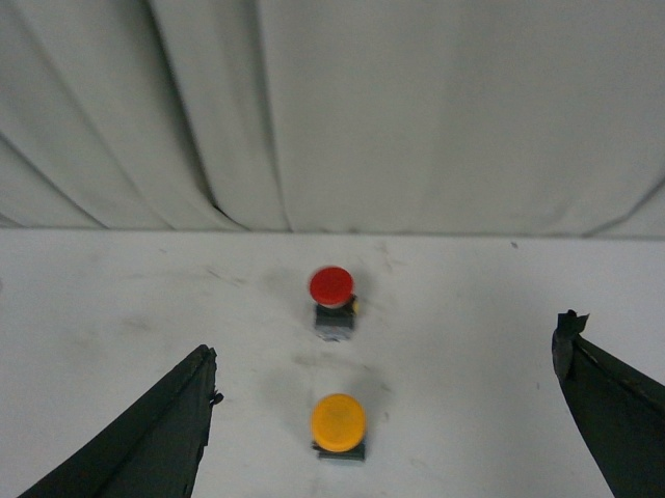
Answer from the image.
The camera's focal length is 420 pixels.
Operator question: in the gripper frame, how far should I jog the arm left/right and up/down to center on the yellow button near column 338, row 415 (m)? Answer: 0.005 metres to the left and 0.166 metres down
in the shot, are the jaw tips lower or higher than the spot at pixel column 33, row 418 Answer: higher
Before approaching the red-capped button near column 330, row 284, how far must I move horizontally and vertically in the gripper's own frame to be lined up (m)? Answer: 0.011 metres to the left and 0.127 metres down
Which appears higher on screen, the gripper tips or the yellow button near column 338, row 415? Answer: the gripper tips
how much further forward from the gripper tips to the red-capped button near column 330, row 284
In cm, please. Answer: 21.2 centimetres
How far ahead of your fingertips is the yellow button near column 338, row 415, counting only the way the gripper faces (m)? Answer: 0.112 metres
